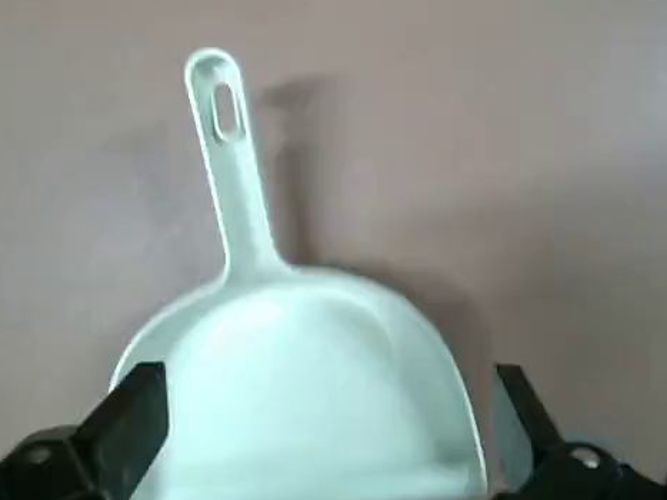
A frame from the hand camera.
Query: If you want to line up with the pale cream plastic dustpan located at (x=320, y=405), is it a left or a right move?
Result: left
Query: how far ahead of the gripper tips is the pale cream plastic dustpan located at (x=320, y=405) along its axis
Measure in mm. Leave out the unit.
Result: 204
